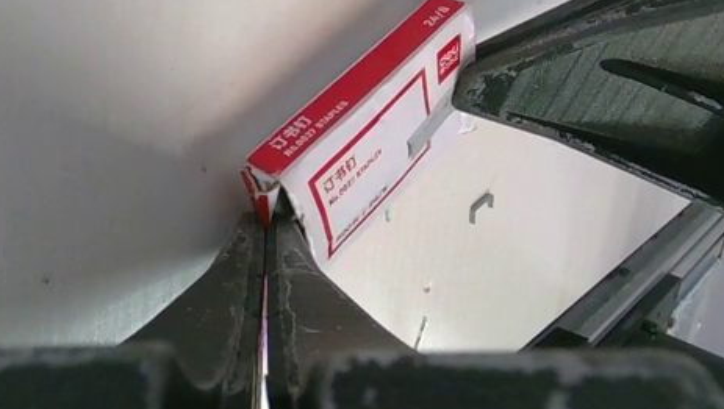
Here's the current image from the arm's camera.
- Let me know the depth of the spot at 299,8. (in centimetres)
- Around 14.2 centimeters.
- Let me know the depth of the spot at 327,91. (in centimetres)
- Around 14.7 centimeters.
- Let me know the depth of the spot at 224,355. (in centimetres)
- Around 7.5 centimeters.
- Let me know the depth of the spot at 699,353. (in centimetres)
- Around 46.2 centimeters.
- Let me know the depth of the spot at 283,135. (in centimetres)
- Around 13.9 centimeters.
- Let me know the depth of the spot at 666,38. (in centimetres)
- Around 16.2 centimeters.
- How far back from the lens is the spot at 352,75, in centimetres?
- Around 15.0 centimeters.
- Distance, the spot at 299,8 to the spot at 224,355, in centimetres?
- Around 8.9 centimeters.
